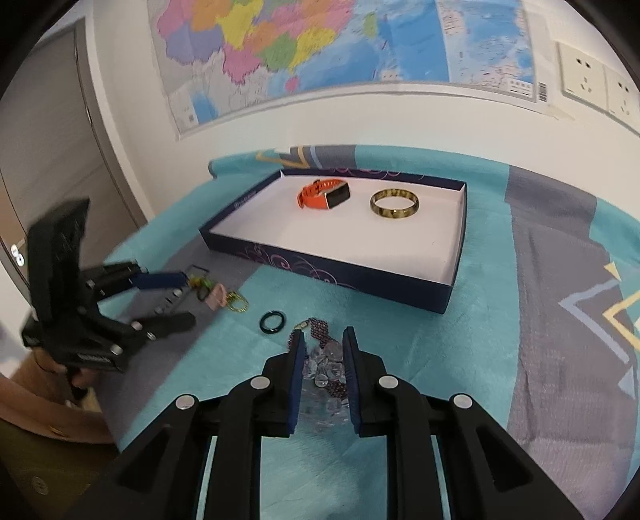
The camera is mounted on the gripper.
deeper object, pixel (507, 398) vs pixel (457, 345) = Pixel (457, 345)
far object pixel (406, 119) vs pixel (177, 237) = Pixel (177, 237)
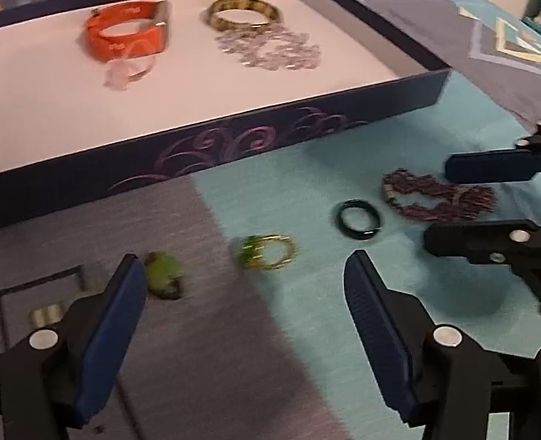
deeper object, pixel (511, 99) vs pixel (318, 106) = Pixel (511, 99)
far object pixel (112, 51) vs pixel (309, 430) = Pixel (112, 51)
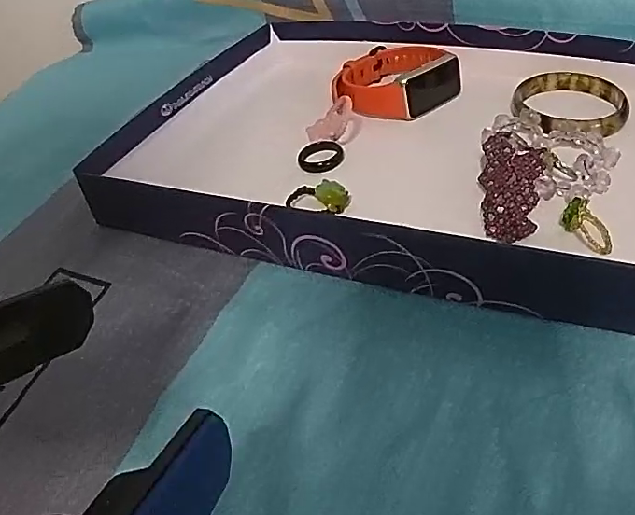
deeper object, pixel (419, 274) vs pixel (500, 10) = Pixel (500, 10)
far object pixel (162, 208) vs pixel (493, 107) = Pixel (493, 107)
